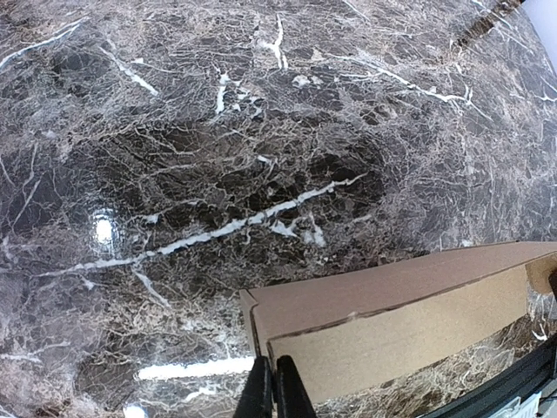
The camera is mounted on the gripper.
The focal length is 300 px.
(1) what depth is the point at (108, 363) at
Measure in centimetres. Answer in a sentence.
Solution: The depth of the point at (108, 363) is 18.3 cm.
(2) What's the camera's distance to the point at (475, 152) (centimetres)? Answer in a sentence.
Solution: From the lens, the point at (475, 152) is about 27.6 cm away.
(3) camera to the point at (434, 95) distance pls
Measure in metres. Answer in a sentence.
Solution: The distance between the lens and the point at (434, 95) is 0.276 m.
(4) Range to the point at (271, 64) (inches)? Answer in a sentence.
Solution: In this image, the depth of the point at (271, 64) is roughly 9.5 in.
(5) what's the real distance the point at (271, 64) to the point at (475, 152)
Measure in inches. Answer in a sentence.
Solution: The vector from the point at (271, 64) to the point at (475, 152) has a length of 9.4 in.
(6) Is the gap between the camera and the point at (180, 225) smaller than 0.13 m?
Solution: No.
